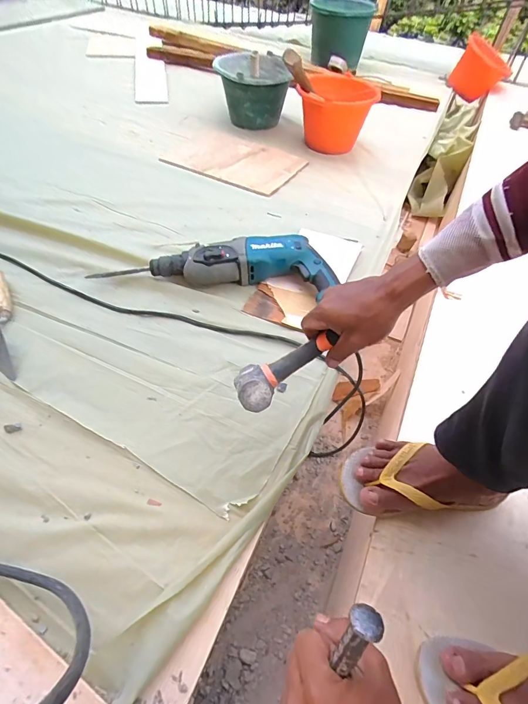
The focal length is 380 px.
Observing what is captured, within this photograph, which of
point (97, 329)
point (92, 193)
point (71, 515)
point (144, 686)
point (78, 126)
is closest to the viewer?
point (144, 686)

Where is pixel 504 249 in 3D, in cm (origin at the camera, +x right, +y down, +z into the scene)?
(23.1, -9.9, 36.5)

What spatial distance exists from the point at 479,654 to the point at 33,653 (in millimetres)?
498

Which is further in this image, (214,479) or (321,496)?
(321,496)

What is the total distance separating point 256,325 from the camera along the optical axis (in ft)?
2.461

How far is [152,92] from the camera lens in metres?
1.602

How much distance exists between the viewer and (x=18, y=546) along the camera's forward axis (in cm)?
49.7

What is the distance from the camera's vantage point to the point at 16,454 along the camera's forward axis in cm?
57.4

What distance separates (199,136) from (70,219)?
1.958ft

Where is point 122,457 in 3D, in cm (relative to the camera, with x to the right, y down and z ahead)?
(-21.2, 15.8, 57.0)

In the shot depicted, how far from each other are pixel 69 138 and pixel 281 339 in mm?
1037

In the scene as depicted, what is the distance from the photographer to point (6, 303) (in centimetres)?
73.9

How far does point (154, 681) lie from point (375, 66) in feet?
8.501

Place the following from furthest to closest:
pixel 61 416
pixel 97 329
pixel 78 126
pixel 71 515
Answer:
pixel 78 126 → pixel 97 329 → pixel 61 416 → pixel 71 515

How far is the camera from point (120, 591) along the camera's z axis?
46.4 cm

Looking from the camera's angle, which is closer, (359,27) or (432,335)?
(432,335)

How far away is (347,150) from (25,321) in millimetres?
1132

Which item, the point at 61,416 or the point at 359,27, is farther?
the point at 359,27

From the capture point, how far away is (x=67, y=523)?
514 mm

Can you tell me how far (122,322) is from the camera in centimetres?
74.7

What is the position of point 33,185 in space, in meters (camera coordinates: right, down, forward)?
(-0.630, -0.457, 1.042)

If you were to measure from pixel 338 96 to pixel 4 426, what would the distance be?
1198mm

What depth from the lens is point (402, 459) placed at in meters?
0.548
